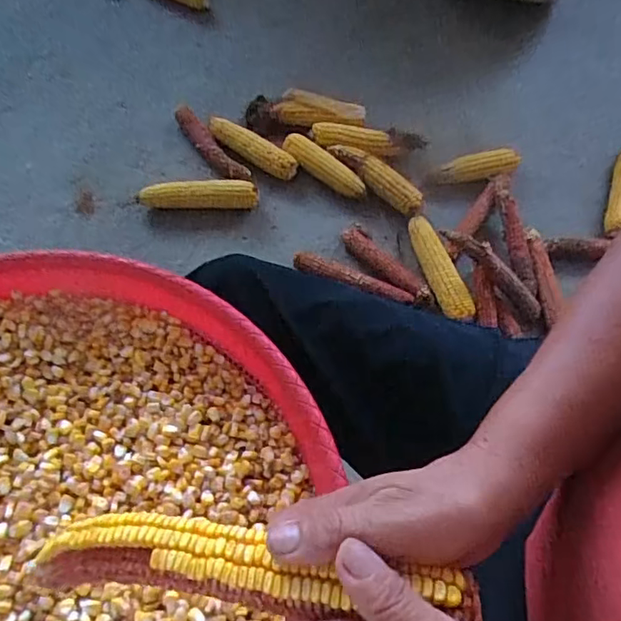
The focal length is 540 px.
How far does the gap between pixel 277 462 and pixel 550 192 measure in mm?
840

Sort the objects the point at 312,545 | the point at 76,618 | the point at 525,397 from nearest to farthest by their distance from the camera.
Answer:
the point at 312,545
the point at 525,397
the point at 76,618

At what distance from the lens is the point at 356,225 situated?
3.197 ft

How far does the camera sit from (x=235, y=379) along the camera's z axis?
0.436 m

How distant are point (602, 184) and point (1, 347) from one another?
103.1cm

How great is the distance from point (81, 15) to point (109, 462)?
105.3cm

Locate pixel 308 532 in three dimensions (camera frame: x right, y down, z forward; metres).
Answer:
(-0.001, 0.104, 0.253)

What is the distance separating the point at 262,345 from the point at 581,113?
127.4 centimetres

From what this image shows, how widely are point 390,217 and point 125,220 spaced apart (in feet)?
1.565

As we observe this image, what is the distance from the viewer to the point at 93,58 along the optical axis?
1.107 m

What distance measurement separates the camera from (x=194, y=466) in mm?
396

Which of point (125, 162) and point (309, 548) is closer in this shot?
point (309, 548)

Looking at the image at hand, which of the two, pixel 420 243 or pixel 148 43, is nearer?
pixel 420 243

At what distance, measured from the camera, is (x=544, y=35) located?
1.284 m

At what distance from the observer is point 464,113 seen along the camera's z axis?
3.951 ft

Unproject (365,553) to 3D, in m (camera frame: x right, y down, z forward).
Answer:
(0.025, 0.110, 0.244)

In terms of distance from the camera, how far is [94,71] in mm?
1105

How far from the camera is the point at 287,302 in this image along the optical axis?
0.471m

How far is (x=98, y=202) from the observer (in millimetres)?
987

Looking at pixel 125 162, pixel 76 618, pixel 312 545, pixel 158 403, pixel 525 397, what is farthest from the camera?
pixel 125 162

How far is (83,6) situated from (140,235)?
534mm

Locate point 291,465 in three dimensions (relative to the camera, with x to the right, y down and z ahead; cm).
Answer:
(-1.4, 11.5, 40.2)
